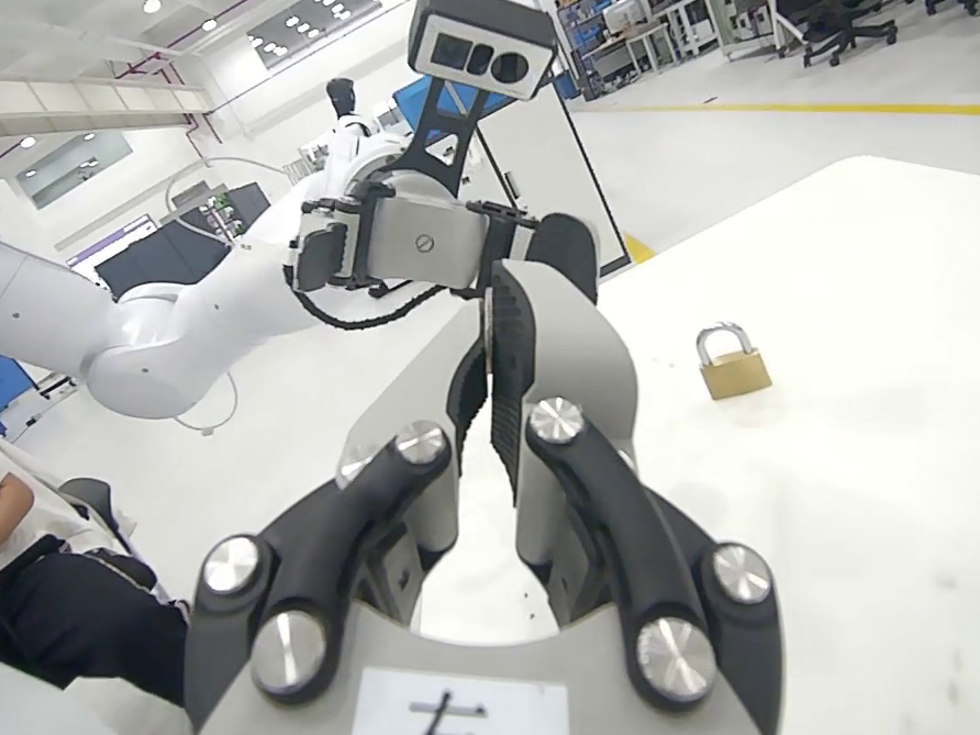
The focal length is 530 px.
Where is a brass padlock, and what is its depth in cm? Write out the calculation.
Position in the image: (738, 372)
Endpoints: (701, 371), (756, 350)
Apparent size = sqrt((756 - 701)^2 + (371 - 350)^2) = 59 px
Real size: about 4.1 cm
Depth = focal length * real size / apparent size = 530 * 4.1 / 59 = 36.8 cm
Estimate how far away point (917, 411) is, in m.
0.313
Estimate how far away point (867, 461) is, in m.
0.303
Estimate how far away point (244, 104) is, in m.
5.741
